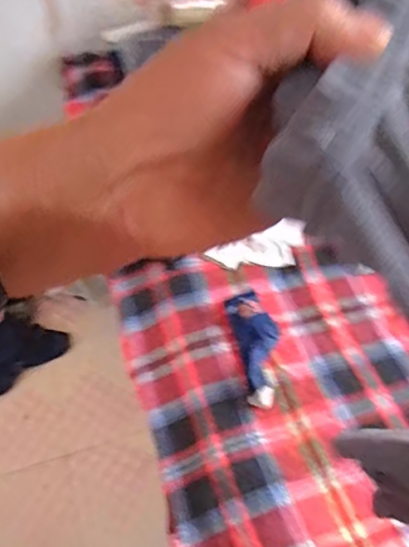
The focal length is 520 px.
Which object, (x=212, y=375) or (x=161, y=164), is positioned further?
(x=212, y=375)

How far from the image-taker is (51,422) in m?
1.330

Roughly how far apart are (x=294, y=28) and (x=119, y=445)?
127.7 cm

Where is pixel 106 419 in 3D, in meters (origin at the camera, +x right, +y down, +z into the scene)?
(-0.245, 0.362, 1.337)

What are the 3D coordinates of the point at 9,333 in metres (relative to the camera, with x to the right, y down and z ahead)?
(-0.522, 0.160, 1.421)

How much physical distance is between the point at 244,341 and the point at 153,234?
2.225 feet

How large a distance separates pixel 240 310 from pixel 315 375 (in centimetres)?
15.6

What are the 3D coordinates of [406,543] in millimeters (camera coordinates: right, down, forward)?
(265, 353, 709)

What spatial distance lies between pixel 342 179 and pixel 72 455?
129.3 centimetres

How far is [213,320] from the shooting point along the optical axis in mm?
881

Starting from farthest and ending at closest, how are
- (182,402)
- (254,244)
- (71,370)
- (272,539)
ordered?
(71,370) > (254,244) > (182,402) > (272,539)

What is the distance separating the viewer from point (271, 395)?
31.16 inches

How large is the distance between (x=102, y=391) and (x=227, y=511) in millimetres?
709

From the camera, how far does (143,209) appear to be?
0.179 metres

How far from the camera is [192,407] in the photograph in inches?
31.57

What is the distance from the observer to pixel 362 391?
2.708 ft

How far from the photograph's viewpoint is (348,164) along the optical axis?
0.145m

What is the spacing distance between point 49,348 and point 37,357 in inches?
1.46

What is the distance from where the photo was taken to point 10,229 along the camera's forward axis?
0.617 feet

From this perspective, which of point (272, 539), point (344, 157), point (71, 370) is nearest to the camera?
point (344, 157)

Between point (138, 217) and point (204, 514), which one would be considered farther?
point (204, 514)

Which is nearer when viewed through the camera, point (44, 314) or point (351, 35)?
point (351, 35)

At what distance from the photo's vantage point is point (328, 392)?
0.824 meters
